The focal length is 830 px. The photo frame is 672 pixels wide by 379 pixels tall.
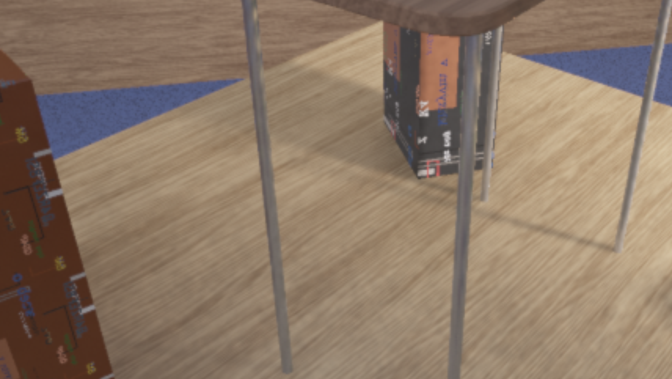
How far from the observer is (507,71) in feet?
2.673

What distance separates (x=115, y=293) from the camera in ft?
1.795

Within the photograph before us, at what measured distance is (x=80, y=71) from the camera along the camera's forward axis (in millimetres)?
2510

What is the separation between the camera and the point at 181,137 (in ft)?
2.348

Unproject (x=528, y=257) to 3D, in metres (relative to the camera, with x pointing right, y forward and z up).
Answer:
(0.132, 0.560, -0.046)

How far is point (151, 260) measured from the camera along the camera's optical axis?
0.575m

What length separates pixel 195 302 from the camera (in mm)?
535

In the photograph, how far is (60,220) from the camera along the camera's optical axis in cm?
36.9

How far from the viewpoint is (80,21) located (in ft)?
7.995

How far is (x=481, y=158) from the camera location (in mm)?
652
